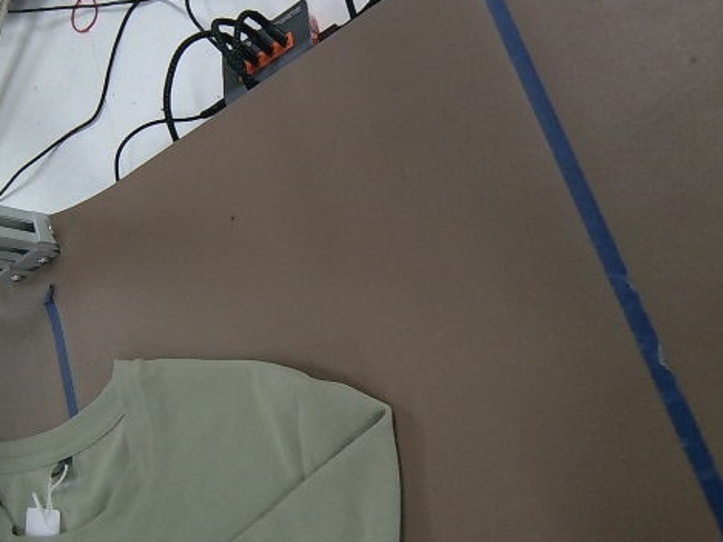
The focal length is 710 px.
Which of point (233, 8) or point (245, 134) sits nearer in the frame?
point (245, 134)

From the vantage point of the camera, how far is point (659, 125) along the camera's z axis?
36.2 cm

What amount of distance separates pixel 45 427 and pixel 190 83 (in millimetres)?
326

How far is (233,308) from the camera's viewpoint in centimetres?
48.0

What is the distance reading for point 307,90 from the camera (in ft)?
1.549

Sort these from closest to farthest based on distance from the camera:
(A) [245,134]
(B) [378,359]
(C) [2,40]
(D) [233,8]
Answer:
(B) [378,359] < (A) [245,134] < (D) [233,8] < (C) [2,40]

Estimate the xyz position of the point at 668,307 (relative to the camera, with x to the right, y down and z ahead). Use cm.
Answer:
(15.1, 1.8, 34.9)

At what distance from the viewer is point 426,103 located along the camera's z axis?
0.428 meters

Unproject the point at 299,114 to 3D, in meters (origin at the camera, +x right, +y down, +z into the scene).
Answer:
(-0.041, -0.104, 0.473)

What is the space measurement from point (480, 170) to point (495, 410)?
135 mm

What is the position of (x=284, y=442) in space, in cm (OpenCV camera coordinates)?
(-4.8, 10.7, 44.6)

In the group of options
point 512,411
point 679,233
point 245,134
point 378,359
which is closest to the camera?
point 679,233

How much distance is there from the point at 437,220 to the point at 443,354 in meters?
0.078

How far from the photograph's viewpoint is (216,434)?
1.552 ft

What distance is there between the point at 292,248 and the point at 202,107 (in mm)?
251

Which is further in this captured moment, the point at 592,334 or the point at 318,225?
the point at 318,225

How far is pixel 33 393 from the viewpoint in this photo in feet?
1.857

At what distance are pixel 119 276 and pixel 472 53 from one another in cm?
30.4

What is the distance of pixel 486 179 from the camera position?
0.404 metres

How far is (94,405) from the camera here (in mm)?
530

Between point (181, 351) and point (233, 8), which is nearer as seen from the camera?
point (181, 351)

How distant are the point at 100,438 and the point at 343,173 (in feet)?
0.876

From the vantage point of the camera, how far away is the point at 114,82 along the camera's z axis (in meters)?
0.721
